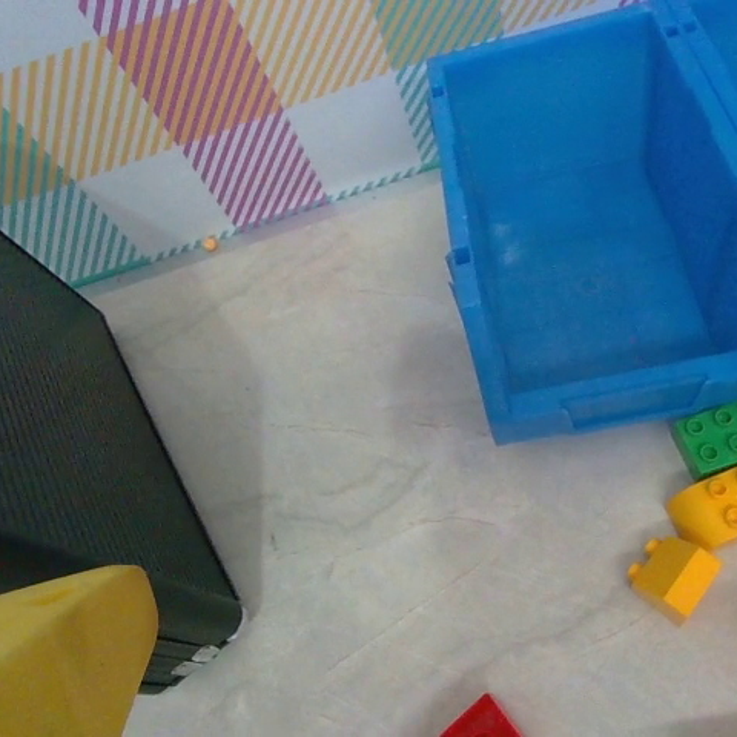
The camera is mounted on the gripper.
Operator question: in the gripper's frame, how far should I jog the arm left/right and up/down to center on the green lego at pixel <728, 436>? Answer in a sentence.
You'd move 0.150 m to the right and 0.101 m down.
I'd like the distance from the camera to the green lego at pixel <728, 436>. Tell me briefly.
Around 0.323 m.
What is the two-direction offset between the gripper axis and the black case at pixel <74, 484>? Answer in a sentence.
Aligning the claw with the black case at pixel <74, 484> in the gripper's frame takes 0.163 m to the left and 0.086 m down.
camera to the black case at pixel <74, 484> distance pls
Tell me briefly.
Depth: 0.259 m.
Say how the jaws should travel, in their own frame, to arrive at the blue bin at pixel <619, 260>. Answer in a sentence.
The fingertips will meet the blue bin at pixel <619, 260> after a gripper-frame move of 0.117 m to the right, 0.041 m down and 0.335 m forward.
